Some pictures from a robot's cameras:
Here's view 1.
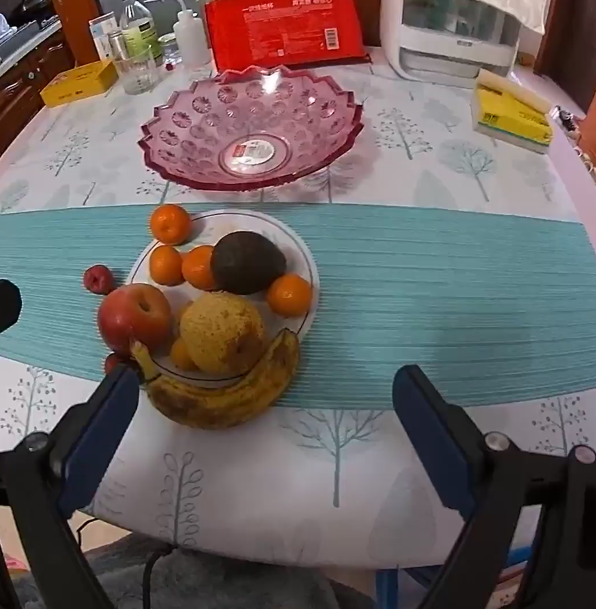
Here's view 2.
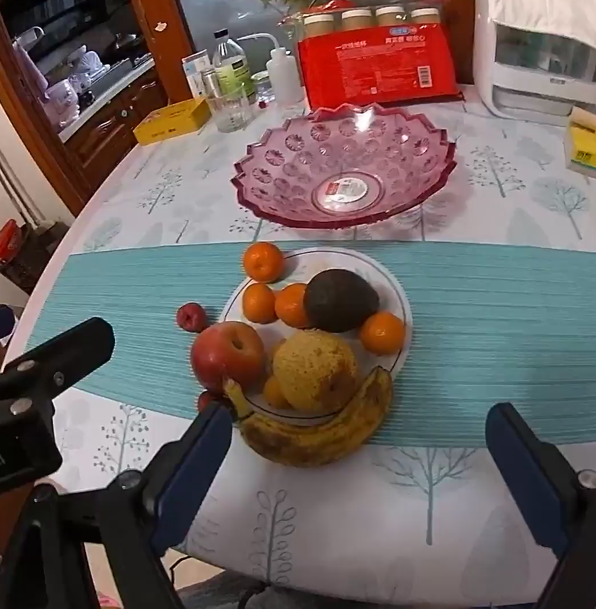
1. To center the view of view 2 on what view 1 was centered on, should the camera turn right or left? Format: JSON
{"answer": "right"}
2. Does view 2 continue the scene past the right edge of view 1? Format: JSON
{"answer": "no"}
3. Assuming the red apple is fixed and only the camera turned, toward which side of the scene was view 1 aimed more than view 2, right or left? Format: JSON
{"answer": "right"}
